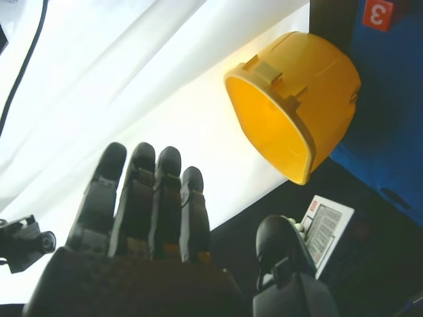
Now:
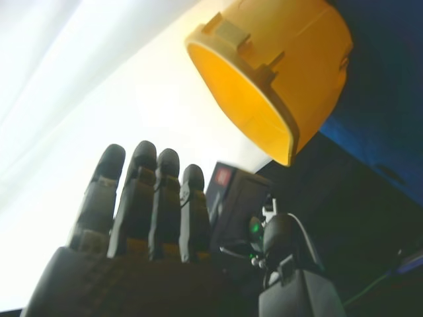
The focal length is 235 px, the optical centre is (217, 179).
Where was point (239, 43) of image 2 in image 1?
[273, 78]
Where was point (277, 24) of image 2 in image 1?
[302, 66]
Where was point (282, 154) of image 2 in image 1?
[298, 173]
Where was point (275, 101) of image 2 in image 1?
[299, 124]
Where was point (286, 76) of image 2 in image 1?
[308, 106]
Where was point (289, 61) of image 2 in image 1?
[311, 94]
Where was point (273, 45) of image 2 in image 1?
[299, 82]
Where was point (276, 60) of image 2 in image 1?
[301, 93]
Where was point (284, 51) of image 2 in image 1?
[307, 86]
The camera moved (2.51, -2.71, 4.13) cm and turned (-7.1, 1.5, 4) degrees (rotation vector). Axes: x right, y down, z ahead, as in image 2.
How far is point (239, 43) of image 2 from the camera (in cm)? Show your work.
In image 1: (273, 78)
Lens distortion: too large to triangulate
Depth ≈ 17.5 cm
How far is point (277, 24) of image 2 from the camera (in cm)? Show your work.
In image 1: (302, 66)
Lens distortion: too large to triangulate
Depth ≈ 18.4 cm
